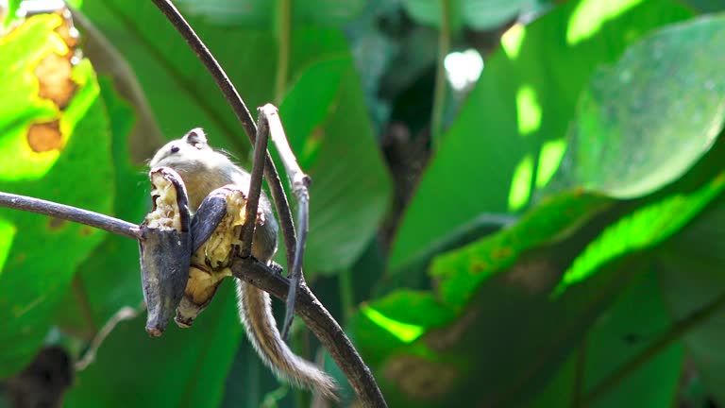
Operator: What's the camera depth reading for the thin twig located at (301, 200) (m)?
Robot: 0.74 metres.
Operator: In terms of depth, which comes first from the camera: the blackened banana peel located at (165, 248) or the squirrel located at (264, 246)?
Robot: The blackened banana peel.
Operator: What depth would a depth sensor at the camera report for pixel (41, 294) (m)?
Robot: 1.51 metres.
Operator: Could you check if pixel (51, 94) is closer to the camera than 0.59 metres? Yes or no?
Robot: No.
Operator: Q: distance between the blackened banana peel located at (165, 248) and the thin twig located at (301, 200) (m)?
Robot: 0.16 metres.
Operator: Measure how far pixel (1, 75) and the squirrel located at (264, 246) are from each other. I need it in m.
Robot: 0.41 metres.
